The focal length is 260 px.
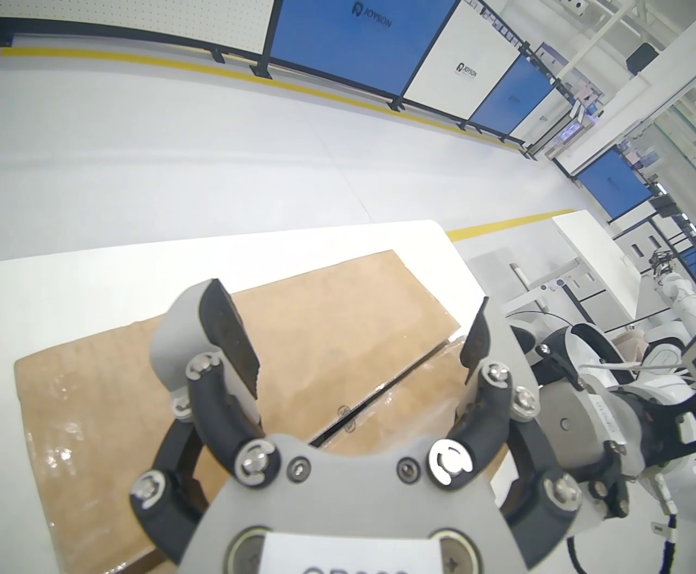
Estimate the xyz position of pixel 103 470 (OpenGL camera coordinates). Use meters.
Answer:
(-0.124, -0.090, -0.116)

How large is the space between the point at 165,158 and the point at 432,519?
5.247 feet

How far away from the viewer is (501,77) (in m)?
2.880

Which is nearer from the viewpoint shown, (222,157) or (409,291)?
(409,291)

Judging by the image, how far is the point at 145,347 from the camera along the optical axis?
152mm

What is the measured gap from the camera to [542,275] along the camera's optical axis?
2430mm

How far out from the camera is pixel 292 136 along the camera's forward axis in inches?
66.66

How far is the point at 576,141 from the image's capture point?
4483mm

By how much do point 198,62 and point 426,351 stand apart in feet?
7.752

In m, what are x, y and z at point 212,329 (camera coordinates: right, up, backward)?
(-0.050, -0.015, -0.090)

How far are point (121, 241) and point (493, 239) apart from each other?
251.3 centimetres

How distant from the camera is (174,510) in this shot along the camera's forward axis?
0.060 metres

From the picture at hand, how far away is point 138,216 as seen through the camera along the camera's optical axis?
1.001 m

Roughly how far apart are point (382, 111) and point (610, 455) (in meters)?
3.003

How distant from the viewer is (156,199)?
3.511ft

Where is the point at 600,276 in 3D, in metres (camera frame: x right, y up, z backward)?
(1.101, 0.046, -1.117)

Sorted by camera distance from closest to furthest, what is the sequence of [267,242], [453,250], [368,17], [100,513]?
[100,513] → [267,242] → [453,250] → [368,17]

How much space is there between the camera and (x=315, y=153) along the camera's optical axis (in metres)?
1.719

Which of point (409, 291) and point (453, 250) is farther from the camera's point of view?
point (453, 250)

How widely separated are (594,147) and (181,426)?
6515 mm

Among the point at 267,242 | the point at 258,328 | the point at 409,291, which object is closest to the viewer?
the point at 258,328

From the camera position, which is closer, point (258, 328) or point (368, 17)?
point (258, 328)

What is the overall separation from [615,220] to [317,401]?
6.477 metres
